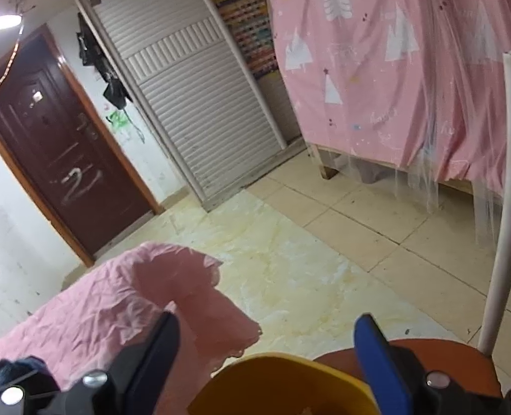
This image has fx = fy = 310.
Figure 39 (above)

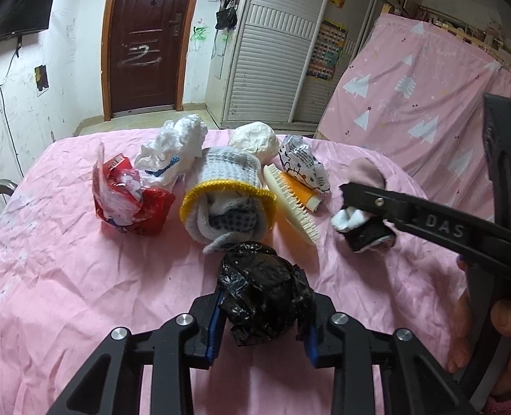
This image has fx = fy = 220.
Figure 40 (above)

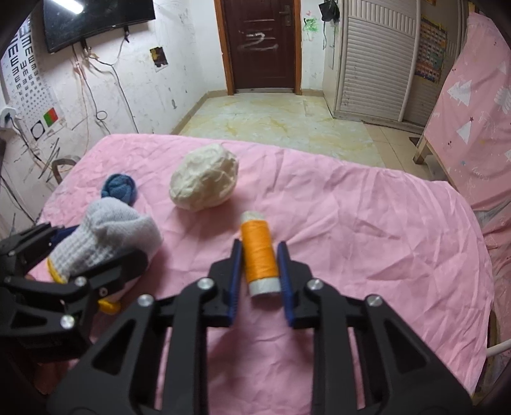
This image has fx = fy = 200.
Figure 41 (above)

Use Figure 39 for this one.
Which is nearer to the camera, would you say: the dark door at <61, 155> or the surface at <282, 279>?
The surface at <282, 279>
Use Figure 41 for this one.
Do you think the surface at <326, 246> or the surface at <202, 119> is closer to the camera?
The surface at <326, 246>
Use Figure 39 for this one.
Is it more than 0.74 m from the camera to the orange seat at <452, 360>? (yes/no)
No
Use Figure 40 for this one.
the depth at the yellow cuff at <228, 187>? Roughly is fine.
~0.1 m
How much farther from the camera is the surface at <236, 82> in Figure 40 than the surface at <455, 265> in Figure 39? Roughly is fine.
0.7 m
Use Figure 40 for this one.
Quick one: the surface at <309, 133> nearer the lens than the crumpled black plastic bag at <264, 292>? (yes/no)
No
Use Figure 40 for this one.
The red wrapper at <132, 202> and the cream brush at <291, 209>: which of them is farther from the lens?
The cream brush
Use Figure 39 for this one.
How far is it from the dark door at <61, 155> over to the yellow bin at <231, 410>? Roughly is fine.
~2.6 m
